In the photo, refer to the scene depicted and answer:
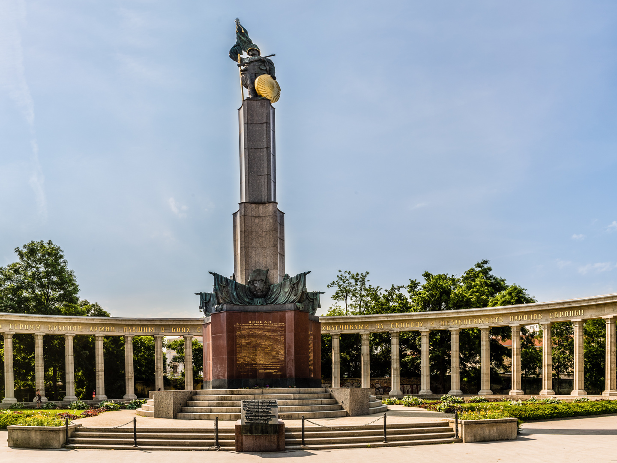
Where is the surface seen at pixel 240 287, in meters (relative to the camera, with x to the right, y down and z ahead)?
(-3.69, 3.01, 34.60)

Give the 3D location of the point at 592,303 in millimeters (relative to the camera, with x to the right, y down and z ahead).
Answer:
(19655, 5021, 46526)

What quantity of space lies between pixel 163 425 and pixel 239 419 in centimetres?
355

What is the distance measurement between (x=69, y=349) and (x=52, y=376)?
592 inches

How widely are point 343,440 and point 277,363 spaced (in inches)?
388

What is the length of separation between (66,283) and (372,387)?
33089 millimetres

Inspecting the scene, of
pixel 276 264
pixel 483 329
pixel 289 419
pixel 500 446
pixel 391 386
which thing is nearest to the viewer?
pixel 500 446

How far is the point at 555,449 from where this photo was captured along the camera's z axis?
2221cm

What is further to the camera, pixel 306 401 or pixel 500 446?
pixel 306 401

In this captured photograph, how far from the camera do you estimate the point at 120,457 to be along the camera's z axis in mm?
21194

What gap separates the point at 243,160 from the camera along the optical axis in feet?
128

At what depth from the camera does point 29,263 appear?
209ft

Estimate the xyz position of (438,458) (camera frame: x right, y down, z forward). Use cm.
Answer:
(408, 713, 2066)

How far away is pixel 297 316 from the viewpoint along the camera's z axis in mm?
33740

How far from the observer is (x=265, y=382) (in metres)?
33.0

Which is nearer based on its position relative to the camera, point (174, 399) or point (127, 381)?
point (174, 399)

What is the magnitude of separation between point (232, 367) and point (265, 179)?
11446mm

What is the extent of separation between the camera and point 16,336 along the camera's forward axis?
60.0 metres

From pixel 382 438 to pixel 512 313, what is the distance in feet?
96.9

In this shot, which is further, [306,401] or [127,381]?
[127,381]

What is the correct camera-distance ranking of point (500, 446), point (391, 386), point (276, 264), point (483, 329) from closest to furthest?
point (500, 446) < point (276, 264) < point (483, 329) < point (391, 386)

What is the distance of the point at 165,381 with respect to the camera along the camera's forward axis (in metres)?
65.1

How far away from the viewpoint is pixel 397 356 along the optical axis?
55.8m
